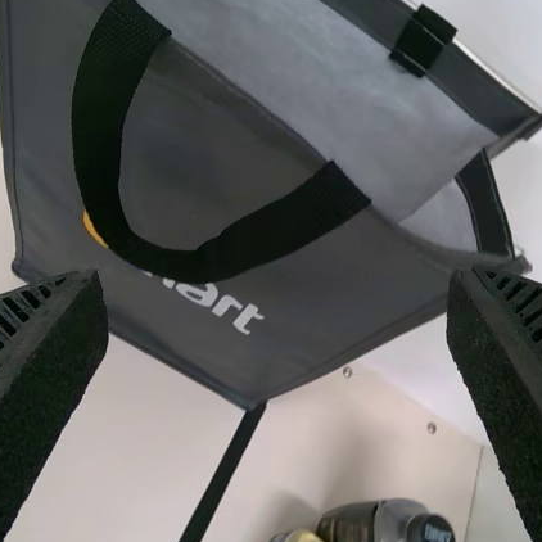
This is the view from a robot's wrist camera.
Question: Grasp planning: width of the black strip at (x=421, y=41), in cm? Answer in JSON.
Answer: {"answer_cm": 3.6}

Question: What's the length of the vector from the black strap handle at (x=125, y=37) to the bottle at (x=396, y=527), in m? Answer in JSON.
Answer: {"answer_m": 0.431}

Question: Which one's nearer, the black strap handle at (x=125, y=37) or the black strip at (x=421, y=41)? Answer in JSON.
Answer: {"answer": "black strap handle"}

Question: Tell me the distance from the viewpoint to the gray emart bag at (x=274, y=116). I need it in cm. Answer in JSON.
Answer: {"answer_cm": 22.8}

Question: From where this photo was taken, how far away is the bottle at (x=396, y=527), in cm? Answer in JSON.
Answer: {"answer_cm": 43.9}

